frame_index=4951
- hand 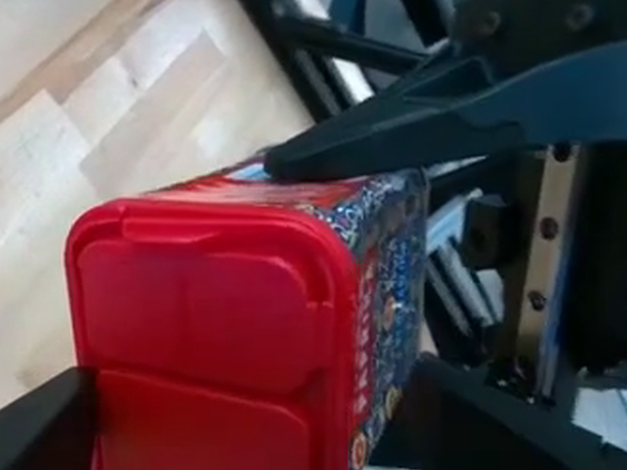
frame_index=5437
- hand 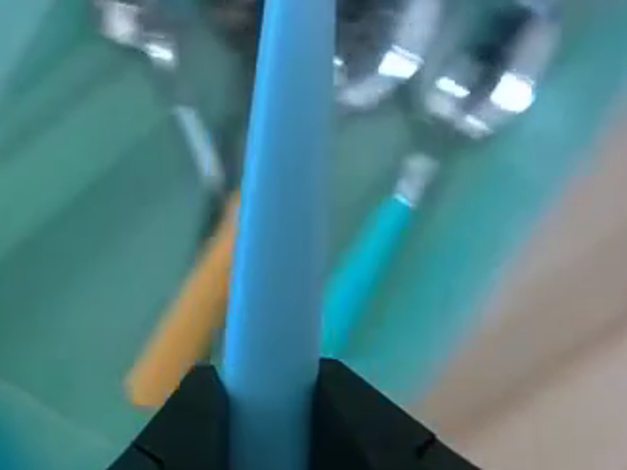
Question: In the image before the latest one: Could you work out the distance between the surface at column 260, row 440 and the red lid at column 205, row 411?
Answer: 0.9 cm

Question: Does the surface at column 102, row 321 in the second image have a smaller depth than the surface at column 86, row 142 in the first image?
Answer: yes

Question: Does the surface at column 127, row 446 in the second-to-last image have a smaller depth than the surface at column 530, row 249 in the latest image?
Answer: yes

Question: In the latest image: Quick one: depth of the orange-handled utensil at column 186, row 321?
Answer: 22.6 cm

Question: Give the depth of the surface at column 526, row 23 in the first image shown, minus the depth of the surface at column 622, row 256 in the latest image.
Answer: -10.0 cm

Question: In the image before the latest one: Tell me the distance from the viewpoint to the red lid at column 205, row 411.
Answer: 9.2 cm

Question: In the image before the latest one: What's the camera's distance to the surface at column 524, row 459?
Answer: 7.9 cm

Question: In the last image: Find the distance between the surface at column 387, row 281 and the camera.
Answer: 24.4 cm

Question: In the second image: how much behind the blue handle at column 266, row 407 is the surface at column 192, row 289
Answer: 13.8 cm

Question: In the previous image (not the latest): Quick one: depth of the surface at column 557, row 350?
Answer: 18.0 cm

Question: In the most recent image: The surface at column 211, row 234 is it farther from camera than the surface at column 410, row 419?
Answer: yes

